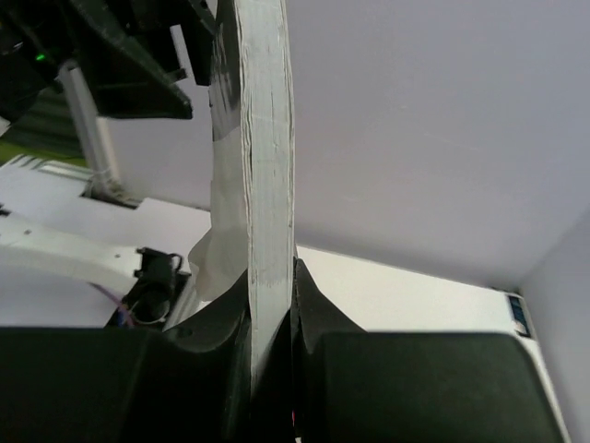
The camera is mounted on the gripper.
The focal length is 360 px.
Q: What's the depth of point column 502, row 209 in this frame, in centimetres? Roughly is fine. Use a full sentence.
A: Measured from the camera, point column 502, row 209 is 75 cm away.
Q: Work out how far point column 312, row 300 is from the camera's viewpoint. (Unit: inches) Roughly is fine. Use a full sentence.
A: Point column 312, row 300 sits 4 in from the camera.
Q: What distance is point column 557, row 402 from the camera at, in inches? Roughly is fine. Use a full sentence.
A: Along the camera's viewing axis, point column 557, row 402 is 27 in out.
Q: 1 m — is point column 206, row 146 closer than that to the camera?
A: Yes.
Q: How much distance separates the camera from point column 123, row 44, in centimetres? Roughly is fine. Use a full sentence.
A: Point column 123, row 44 lies at roughly 24 cm from the camera.
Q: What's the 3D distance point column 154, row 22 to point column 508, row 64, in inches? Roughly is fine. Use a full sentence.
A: A straight line from point column 154, row 22 to point column 508, row 64 would be 22 in long.
